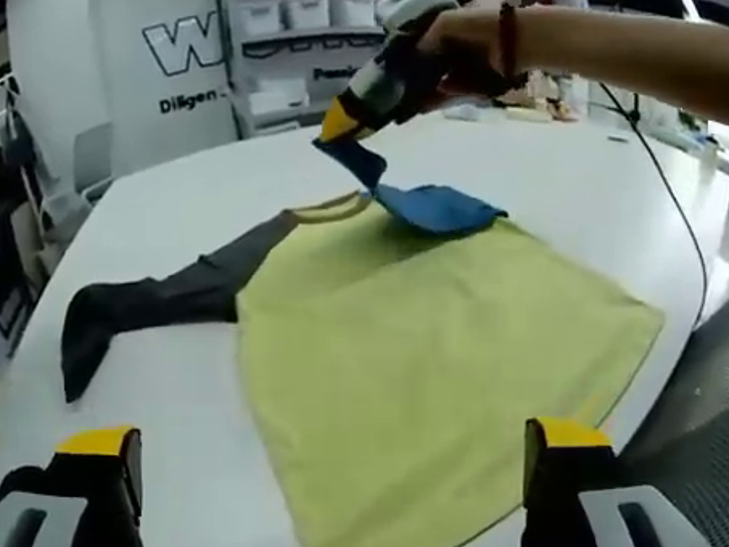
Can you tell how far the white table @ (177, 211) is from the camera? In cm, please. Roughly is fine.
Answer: approximately 53 cm
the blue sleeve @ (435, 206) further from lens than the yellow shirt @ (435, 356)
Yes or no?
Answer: yes
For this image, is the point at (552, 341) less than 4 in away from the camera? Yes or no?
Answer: no
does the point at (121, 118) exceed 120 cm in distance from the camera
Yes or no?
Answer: yes
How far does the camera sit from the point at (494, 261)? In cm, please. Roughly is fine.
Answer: approximately 34 cm
